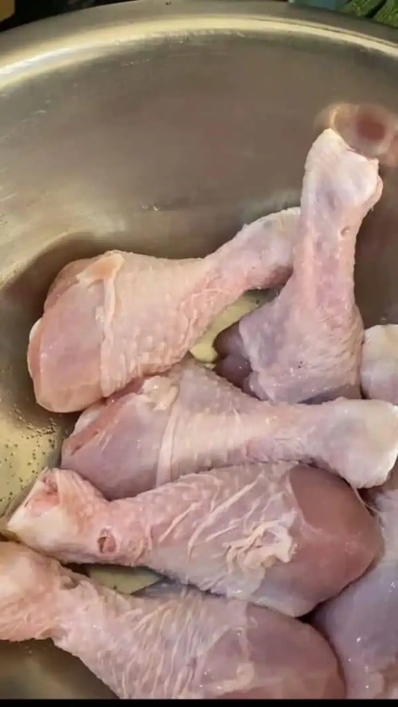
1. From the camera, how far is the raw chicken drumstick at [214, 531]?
The raw chicken drumstick at [214, 531] sits about 453mm away.
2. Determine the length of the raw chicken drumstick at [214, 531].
It measures roughly 135mm.
